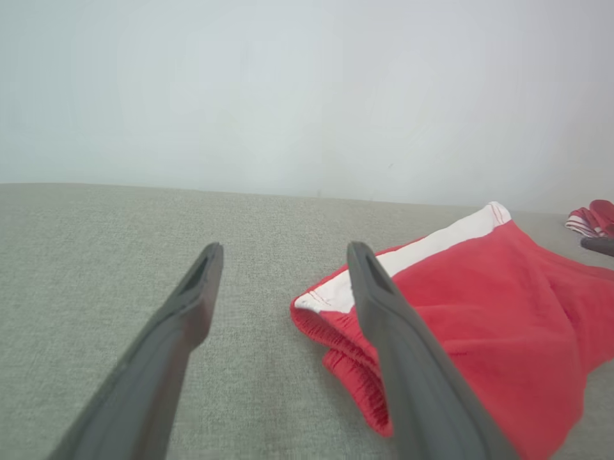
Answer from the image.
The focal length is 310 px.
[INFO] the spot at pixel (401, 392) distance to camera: 66 millimetres
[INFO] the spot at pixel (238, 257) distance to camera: 259 millimetres
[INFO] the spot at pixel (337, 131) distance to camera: 523 millimetres
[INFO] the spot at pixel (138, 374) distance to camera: 57 millimetres
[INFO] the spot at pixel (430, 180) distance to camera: 615 millimetres
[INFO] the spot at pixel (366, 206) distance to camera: 410 millimetres
